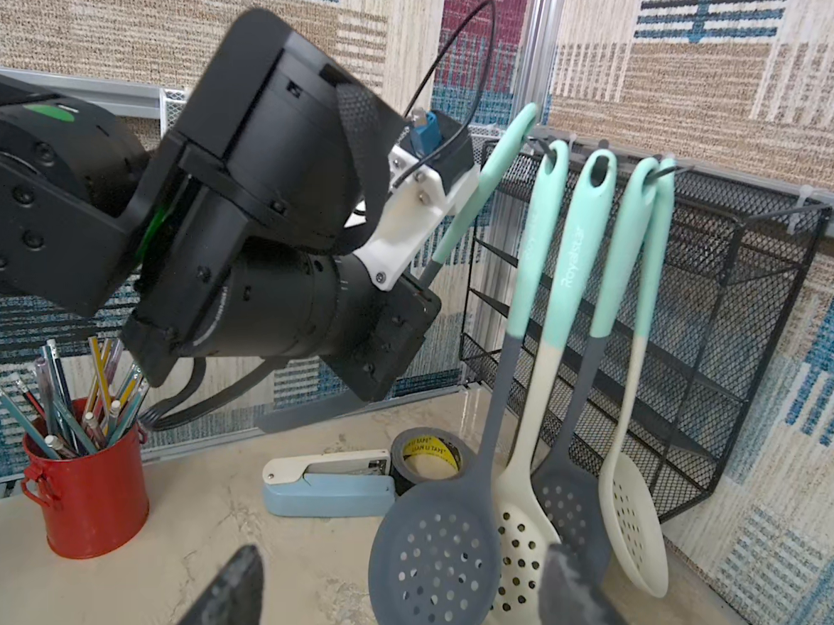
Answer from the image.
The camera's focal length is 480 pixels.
How far forward must the end effector still travel before its fingertips draw level with the teal handle near <592, 197>? Tell me briefly.
Roughly 19.6 cm.
How far is the teal handle near <592, 197> displaced vertically from the end effector's aim, in the end effector frame? Tell me briefly.
Around 2.1 cm up, I think.
Say whether the arm needs to shift left or right to align with the teal handle near <592, 197>. Tell me briefly.
Right, no doubt.
